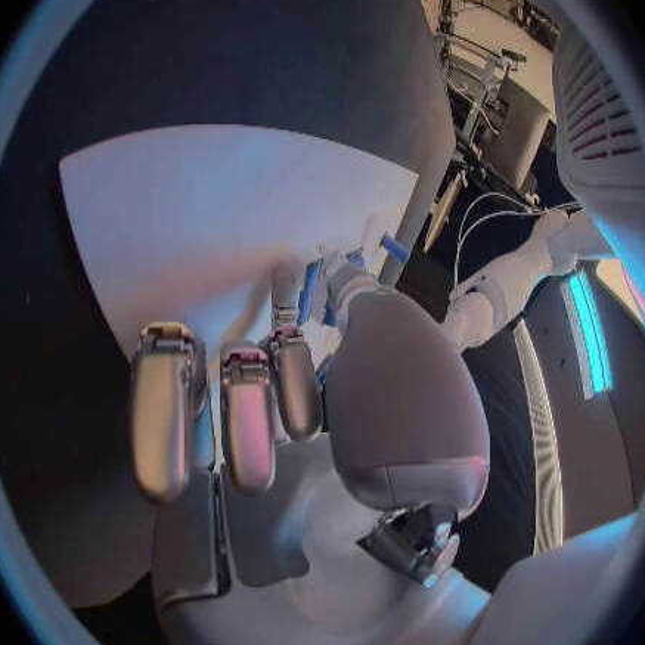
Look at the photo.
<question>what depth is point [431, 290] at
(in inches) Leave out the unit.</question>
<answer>75.9</answer>
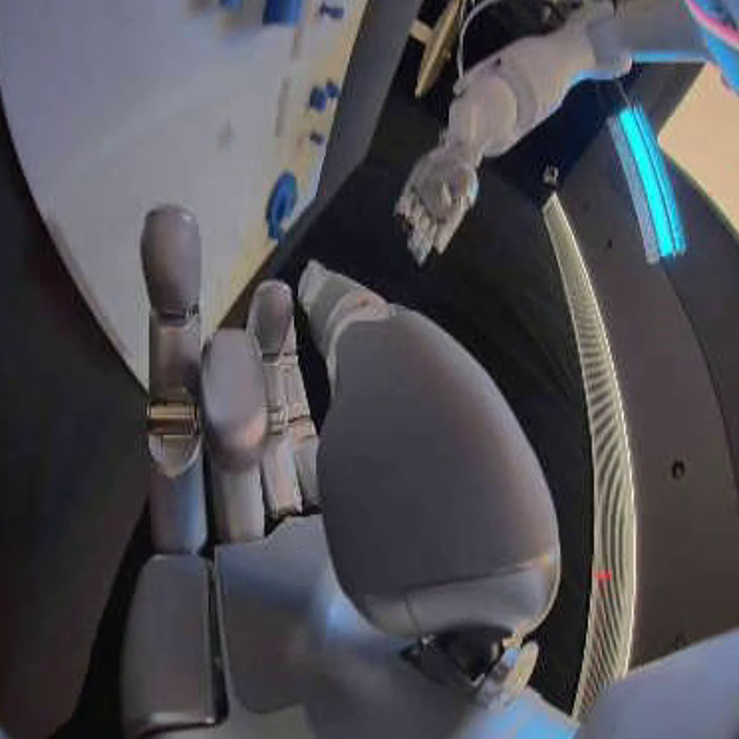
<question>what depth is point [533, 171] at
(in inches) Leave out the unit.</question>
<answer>95.1</answer>
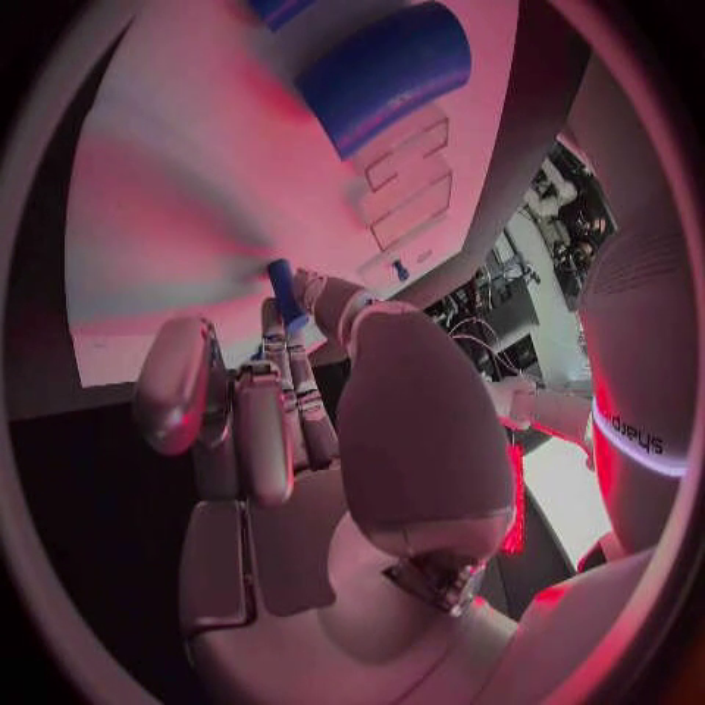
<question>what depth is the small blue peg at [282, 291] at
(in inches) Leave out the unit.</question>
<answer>4.8</answer>
